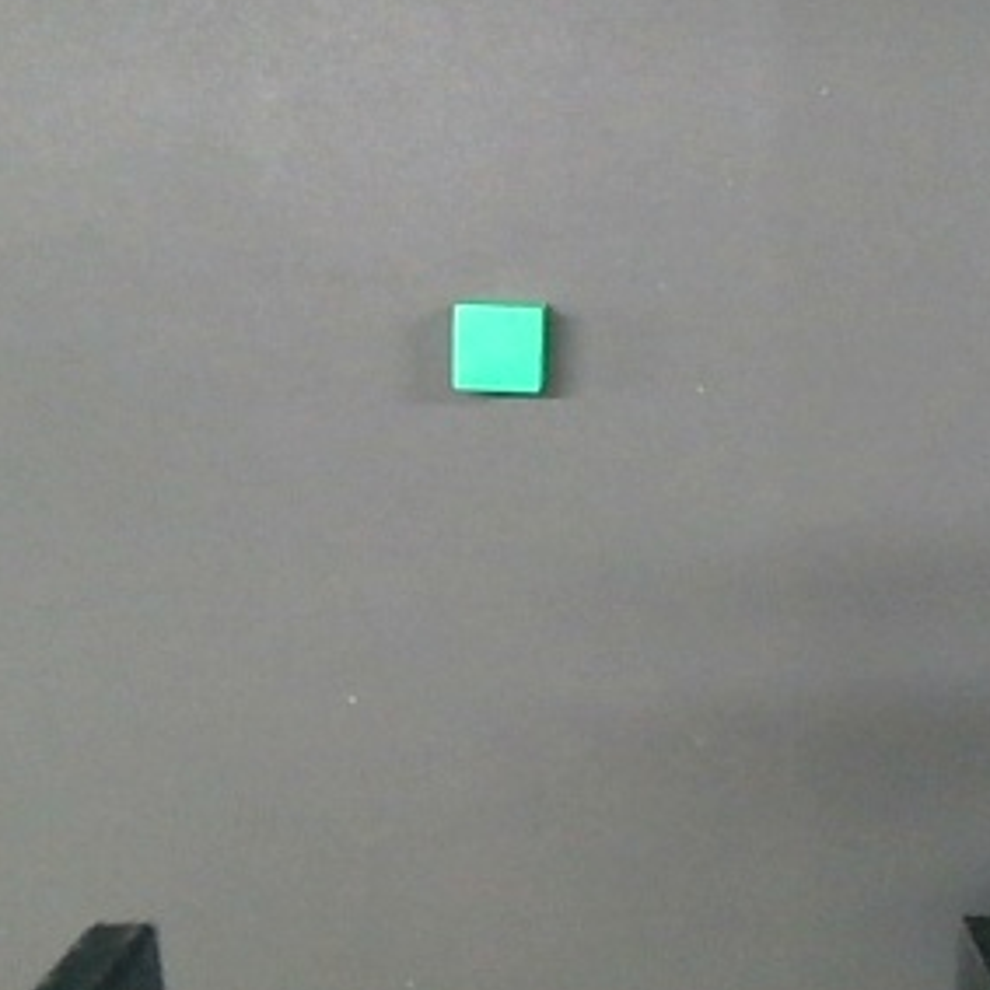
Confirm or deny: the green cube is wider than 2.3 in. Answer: no
